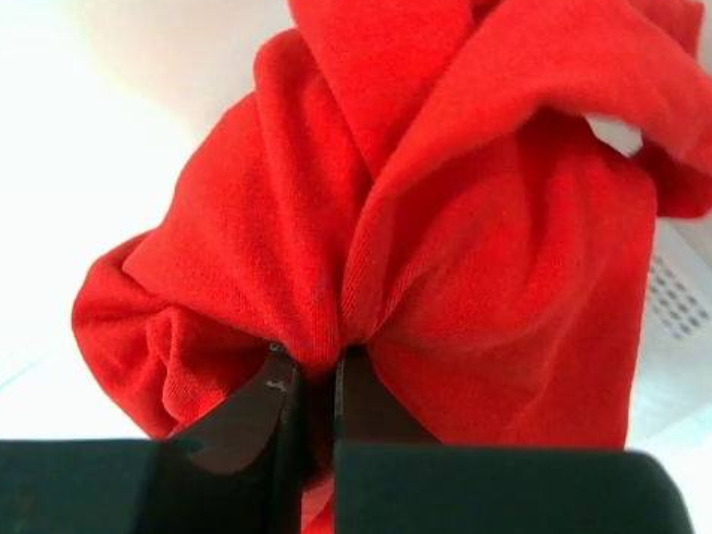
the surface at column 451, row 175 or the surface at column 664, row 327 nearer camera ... surface at column 451, row 175
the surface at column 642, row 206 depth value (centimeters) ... 14.4
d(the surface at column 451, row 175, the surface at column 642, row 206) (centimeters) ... 5.4
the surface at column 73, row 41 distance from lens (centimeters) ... 38.2
